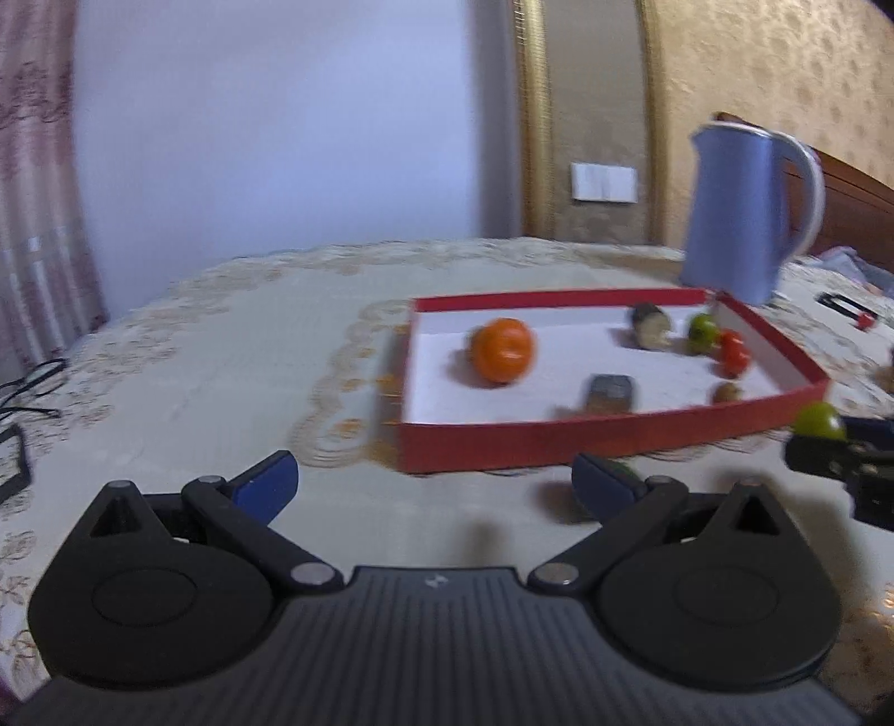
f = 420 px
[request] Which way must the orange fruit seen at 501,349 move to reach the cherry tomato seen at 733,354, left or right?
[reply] Right.
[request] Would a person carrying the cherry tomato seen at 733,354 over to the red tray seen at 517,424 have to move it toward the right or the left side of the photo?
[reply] Left.
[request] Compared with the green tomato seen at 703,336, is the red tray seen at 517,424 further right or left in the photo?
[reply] Left.
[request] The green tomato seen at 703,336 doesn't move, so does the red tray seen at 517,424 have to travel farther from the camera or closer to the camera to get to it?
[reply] Farther.
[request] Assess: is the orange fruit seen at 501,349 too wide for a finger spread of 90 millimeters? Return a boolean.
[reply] False
